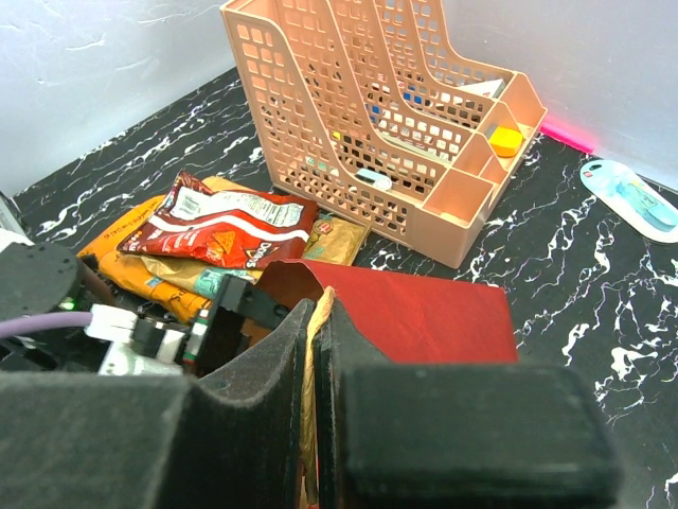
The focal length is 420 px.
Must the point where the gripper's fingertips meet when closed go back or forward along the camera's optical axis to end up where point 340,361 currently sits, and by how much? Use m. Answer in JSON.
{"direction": "back", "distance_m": 0.061}

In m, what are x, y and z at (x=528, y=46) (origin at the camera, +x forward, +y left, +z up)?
(0.645, -0.294, 0.332)

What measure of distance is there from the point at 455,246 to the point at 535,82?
1.159 feet

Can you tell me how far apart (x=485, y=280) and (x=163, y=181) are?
21.12 inches

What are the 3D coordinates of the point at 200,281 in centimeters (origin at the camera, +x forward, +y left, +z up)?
(50.5, 16.9, -2.8)

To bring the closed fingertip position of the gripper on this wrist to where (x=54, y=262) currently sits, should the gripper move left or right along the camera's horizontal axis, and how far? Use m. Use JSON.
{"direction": "left", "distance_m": 0.164}

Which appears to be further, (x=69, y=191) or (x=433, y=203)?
(x=69, y=191)

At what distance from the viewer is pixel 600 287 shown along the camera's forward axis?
520 millimetres

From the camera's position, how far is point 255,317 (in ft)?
0.90

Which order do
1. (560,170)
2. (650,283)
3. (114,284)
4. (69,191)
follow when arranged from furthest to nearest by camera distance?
(69,191)
(560,170)
(114,284)
(650,283)

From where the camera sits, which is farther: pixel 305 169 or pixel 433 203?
pixel 305 169

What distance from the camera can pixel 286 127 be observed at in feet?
1.77

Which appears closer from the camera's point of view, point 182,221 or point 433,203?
point 433,203

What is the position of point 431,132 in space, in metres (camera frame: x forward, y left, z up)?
(0.618, -0.137, 0.188)

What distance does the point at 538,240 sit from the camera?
0.57 m

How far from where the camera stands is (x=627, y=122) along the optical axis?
607 mm

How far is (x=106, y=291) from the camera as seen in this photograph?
271 millimetres

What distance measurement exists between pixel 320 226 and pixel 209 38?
1.733ft

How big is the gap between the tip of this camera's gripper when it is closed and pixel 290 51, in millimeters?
373

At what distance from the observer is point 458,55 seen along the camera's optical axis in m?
0.68

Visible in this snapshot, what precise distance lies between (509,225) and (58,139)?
788mm

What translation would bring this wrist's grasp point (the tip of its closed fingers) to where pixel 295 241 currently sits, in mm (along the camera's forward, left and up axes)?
(386, 49, 39)

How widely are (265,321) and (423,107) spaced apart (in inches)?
21.07

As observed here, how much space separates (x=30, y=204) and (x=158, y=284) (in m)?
0.37

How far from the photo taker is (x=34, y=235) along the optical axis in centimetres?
65.8

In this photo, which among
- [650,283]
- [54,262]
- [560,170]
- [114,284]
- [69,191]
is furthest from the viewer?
[69,191]

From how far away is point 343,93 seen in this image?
555mm
